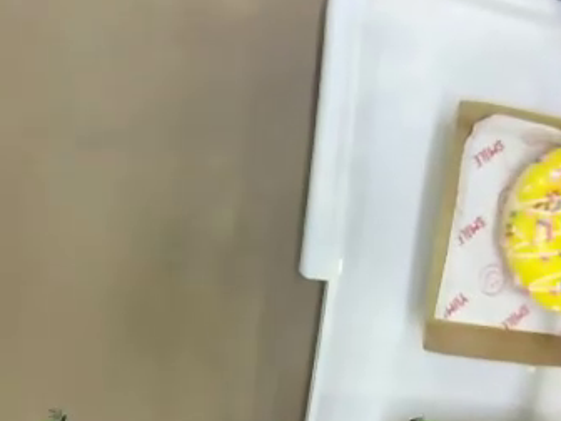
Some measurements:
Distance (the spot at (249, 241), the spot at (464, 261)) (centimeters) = 12
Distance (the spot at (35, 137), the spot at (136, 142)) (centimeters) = 6
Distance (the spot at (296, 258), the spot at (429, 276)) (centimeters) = 8
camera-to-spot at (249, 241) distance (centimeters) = 33
